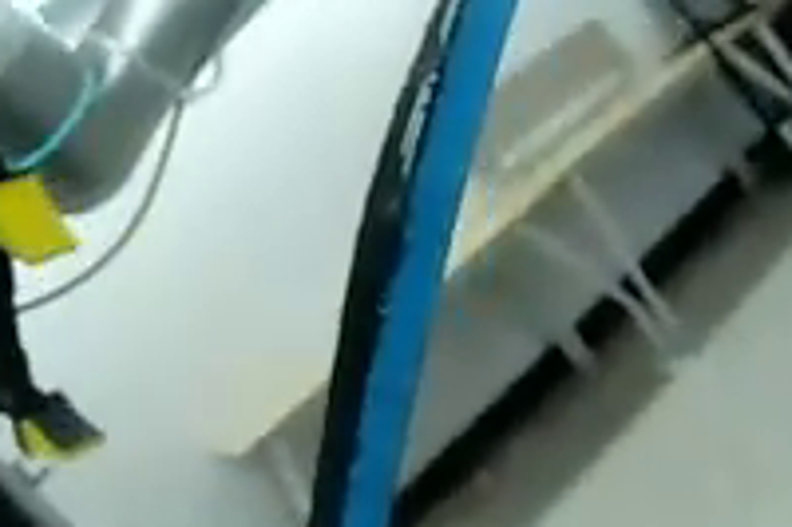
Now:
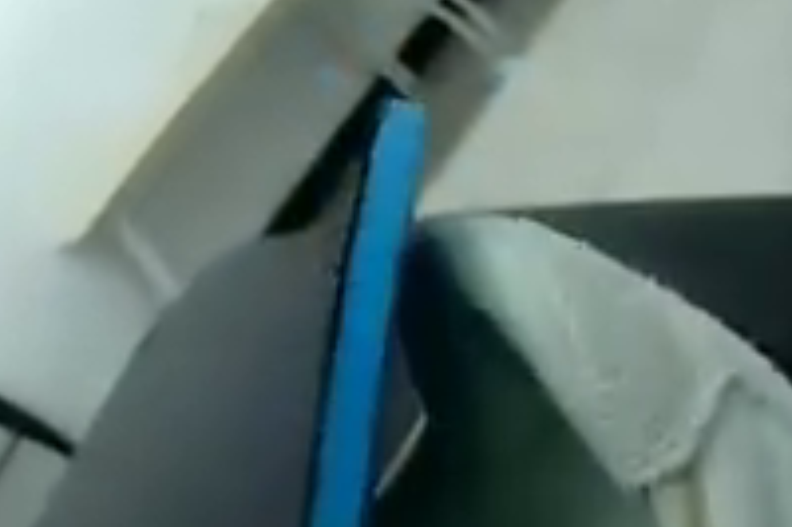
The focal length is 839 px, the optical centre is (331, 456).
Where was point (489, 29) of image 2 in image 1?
[665, 321]
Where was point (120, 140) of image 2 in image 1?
[296, 361]
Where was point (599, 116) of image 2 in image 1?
[754, 445]
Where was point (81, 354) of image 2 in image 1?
out of view
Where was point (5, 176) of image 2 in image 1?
[179, 369]
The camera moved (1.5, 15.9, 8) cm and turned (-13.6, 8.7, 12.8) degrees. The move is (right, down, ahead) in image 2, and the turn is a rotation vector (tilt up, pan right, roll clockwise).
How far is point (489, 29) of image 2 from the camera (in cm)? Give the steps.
Same point in image 1: (665, 321)
Lens distortion: too large to triangulate
Depth by eye ~ 268.0 cm
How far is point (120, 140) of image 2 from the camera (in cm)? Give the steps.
Same point in image 1: (296, 361)
Lens distortion: too large to triangulate
Depth by eye ~ 269.7 cm
